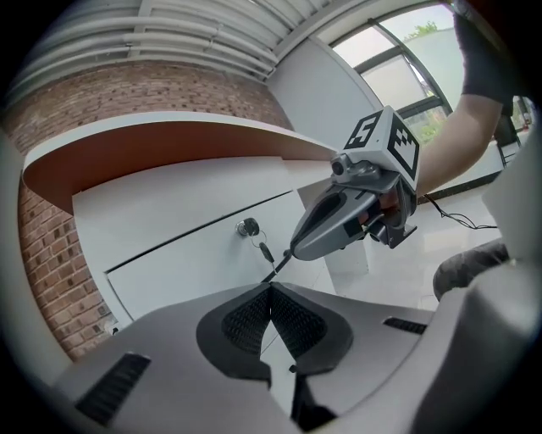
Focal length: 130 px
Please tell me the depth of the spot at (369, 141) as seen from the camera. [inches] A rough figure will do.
4

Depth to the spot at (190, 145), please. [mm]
108

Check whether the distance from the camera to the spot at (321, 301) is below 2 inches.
No.

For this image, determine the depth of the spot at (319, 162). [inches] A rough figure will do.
18

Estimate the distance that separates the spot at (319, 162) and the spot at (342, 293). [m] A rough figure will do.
0.75

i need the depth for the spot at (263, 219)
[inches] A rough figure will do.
8

